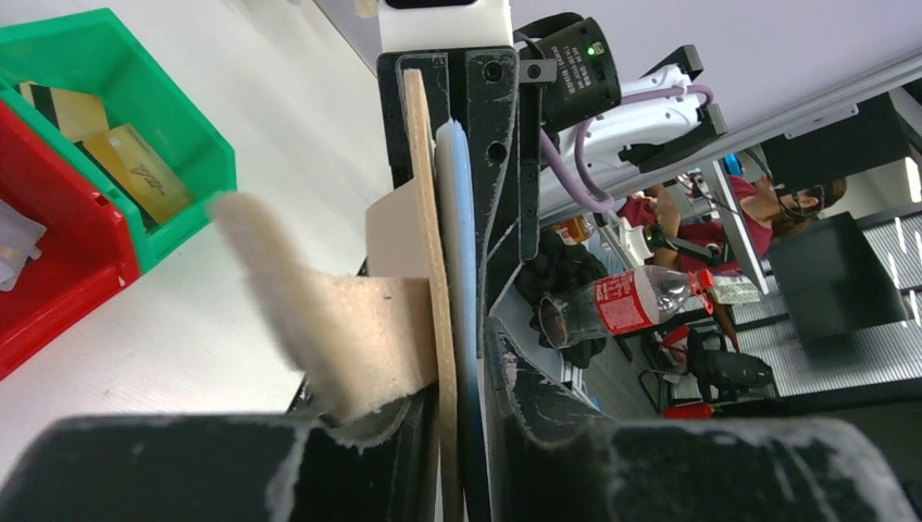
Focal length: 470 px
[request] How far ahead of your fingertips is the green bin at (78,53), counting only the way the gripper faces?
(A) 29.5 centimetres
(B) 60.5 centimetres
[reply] A
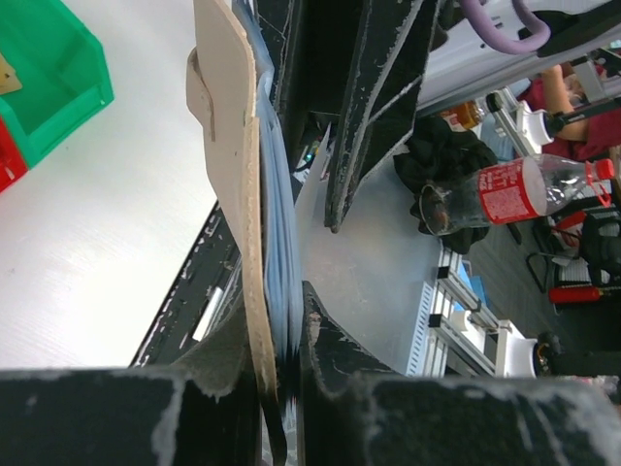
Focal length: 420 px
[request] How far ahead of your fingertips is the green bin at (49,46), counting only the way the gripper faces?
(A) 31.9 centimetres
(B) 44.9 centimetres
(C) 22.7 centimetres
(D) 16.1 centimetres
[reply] A
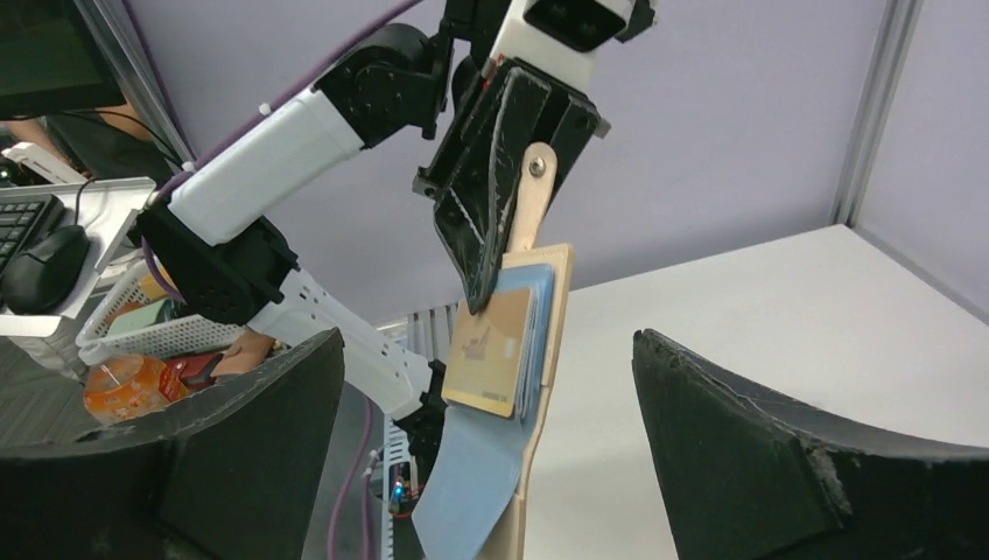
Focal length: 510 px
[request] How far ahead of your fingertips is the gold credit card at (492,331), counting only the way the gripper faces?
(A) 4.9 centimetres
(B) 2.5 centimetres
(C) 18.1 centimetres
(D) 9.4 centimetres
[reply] A
